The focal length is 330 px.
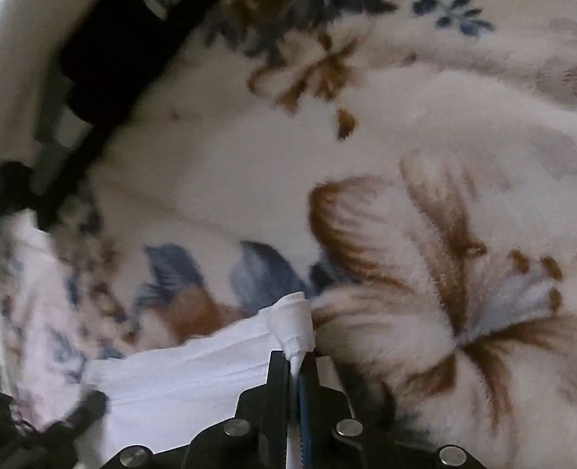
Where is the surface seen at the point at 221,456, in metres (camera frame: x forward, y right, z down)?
(0.062, -0.015, 0.050)

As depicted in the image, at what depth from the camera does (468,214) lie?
0.363ft

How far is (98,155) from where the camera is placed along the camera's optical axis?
24.5 cm

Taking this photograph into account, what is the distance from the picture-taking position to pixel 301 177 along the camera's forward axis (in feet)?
0.50

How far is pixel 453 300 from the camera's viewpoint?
0.11 meters

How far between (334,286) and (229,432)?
8.1 cm

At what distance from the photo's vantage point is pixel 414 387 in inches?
4.43

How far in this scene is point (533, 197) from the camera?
9.7cm

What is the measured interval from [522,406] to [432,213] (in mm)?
84

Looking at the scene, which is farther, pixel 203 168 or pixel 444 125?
pixel 203 168

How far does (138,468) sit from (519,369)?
4.98 inches

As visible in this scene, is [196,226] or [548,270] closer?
[548,270]

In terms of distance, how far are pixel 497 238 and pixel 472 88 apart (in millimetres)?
62

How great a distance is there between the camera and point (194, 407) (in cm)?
15.3

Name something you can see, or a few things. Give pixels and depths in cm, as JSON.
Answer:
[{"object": "cloth", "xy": [186, 378], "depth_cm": 15.9}, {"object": "blanket", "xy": [456, 124], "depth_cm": 11.4}]

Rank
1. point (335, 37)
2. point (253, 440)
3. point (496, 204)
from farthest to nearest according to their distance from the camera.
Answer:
1. point (335, 37)
2. point (496, 204)
3. point (253, 440)

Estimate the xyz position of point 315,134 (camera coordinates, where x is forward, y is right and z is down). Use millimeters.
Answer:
(149, 12, -46)

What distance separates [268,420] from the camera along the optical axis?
0.257 ft
